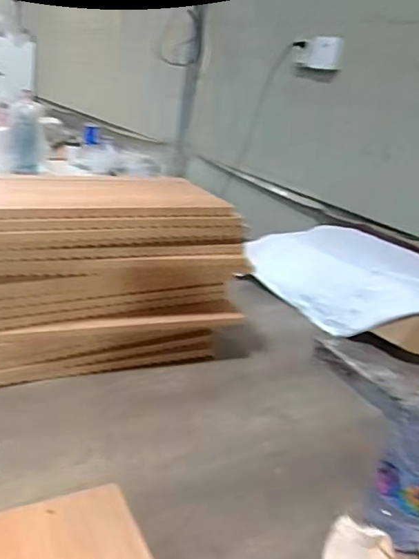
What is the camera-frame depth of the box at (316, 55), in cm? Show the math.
Edge pixels: (294, 58), (340, 58)
True size parallel to the image plane ≈ 12.9 cm
Size in pixels = 340 − 294 = 46 px
Focal length ≈ 490 px
Depth = focal length × true size / size in pixels = 490 × 12.9 / 46 = 137.4 cm
